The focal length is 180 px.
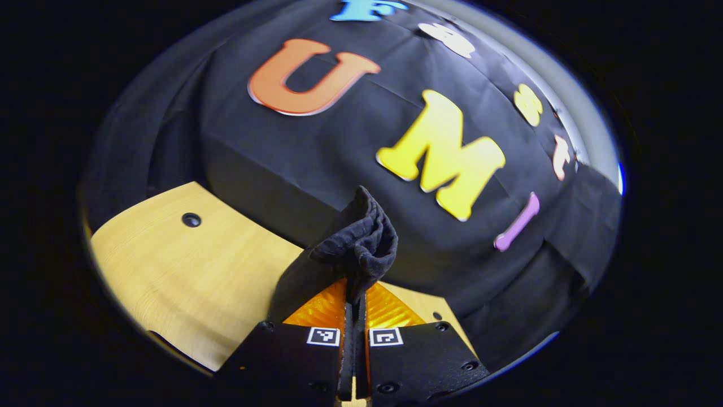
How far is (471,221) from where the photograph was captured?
0.542 metres

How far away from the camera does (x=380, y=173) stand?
45.4 cm

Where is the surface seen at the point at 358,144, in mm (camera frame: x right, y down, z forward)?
(-5, -177, 431)

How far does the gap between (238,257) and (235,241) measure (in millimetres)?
57

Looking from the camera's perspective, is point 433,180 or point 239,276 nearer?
point 239,276

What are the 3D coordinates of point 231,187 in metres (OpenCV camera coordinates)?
(-0.388, -0.065, 0.445)

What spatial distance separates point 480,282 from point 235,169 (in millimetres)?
1155

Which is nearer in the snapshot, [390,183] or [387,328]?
[387,328]

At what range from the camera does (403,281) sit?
1.979ft

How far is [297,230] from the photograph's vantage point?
50.9cm

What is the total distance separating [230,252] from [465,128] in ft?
2.504

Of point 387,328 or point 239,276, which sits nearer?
point 387,328

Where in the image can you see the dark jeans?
[361, 243]

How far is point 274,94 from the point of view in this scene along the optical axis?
0.369 meters

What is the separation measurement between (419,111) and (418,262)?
1.766ft

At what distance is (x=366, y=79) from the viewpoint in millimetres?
379

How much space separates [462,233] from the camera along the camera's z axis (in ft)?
1.815

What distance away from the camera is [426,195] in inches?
18.89
